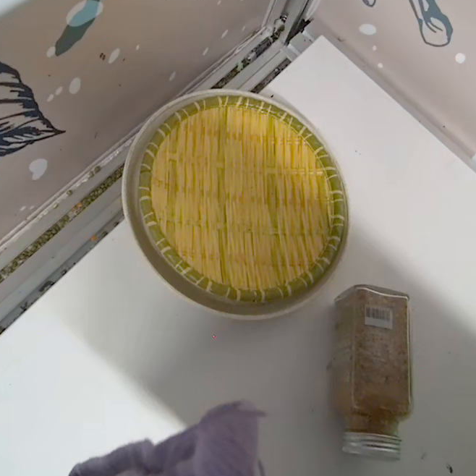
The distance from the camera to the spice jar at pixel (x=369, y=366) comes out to 355 mm.
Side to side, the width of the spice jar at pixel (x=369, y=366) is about 57 mm.
